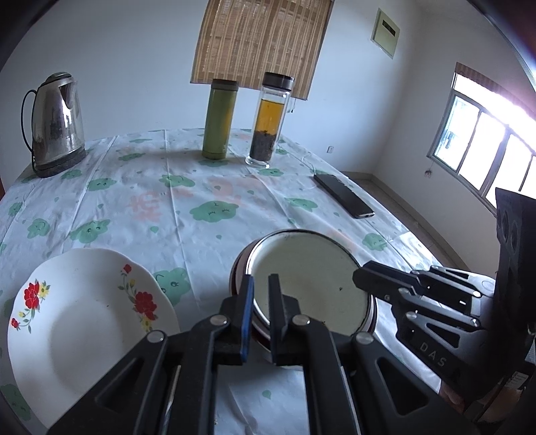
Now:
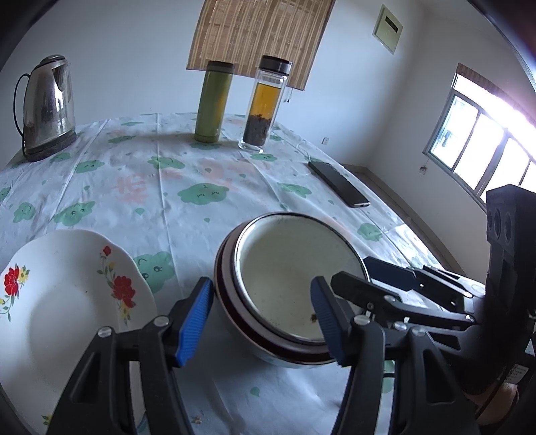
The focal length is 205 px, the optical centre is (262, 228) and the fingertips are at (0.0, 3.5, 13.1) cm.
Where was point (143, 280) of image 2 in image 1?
[164, 295]
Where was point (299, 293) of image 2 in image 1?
[310, 301]
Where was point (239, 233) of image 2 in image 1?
[250, 250]
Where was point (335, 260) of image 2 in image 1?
[341, 271]
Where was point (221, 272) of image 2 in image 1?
[235, 286]
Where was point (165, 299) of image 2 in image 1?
[184, 312]
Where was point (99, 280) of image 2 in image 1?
[120, 295]
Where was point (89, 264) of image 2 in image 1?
[110, 281]
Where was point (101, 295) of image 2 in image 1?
[122, 309]
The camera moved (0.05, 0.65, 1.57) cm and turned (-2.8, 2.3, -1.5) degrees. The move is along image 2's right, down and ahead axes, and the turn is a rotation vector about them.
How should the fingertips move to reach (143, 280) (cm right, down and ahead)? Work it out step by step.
Same point in image 1: (164, 295)
Lens distortion: too large to triangulate
Depth ≈ 12.0 cm
Right of the camera ≈ -8.0 cm
Down from the camera ≈ 3.6 cm
Offset = (right, down, depth) − fingertips = (-8.0, 3.6, 12.0) − (0.0, 3.5, 13.1) = (-8.0, 0.1, -1.1) cm
Between the fingers? no
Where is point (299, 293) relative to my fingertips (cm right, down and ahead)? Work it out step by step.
Same point in image 1: (310, 301)
Lens distortion: small
With the camera's turn undone = (310, 301) rotated by (2.8, -2.3, 1.5) degrees = (299, 290)
Disparity in y = 290 − 293 = -3 px, too small to triangulate
Depth ≈ 16.8 cm
Right of the camera ≈ 3.3 cm
Down from the camera ≈ 5.5 cm
Offset = (right, down, depth) − fingertips = (3.3, 5.5, 16.8) − (0.0, 3.5, 13.1) = (3.3, 2.0, 3.7) cm
Between the fingers? no
